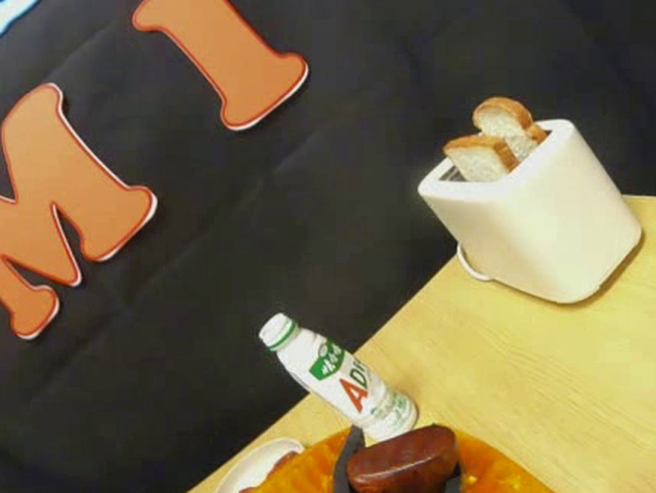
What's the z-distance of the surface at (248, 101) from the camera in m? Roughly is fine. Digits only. 0.72
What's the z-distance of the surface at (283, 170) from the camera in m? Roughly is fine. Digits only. 0.75
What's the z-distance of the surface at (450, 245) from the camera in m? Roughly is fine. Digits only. 0.82
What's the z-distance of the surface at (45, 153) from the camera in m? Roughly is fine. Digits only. 0.67
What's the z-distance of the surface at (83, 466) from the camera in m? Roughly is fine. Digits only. 0.79
